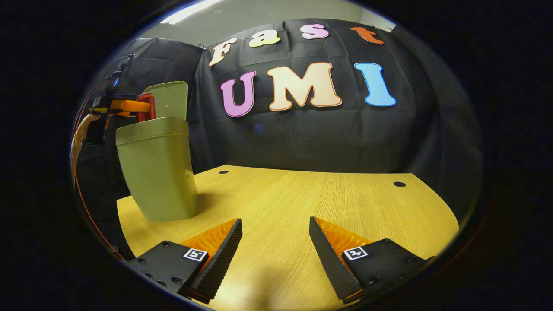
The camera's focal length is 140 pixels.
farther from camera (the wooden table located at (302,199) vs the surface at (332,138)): the surface at (332,138)
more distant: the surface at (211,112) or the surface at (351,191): the surface at (211,112)
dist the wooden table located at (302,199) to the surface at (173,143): 39 cm
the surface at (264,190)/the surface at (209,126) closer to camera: the surface at (264,190)
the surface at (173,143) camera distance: 24 cm
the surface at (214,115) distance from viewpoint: 89 cm
